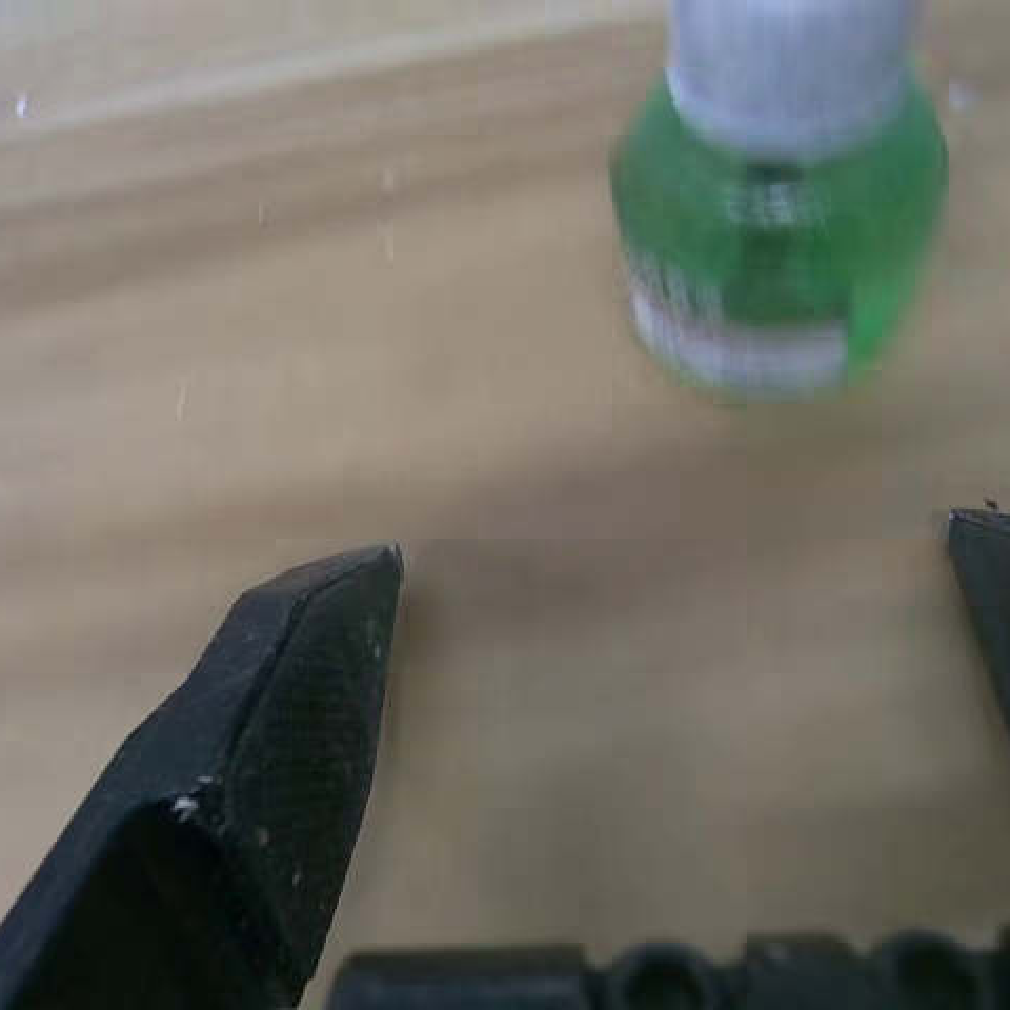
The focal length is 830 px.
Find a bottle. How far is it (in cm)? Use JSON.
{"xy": [777, 169], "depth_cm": 9.3}
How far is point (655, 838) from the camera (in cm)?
10.2
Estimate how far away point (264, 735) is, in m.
0.066
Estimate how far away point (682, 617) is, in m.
0.115
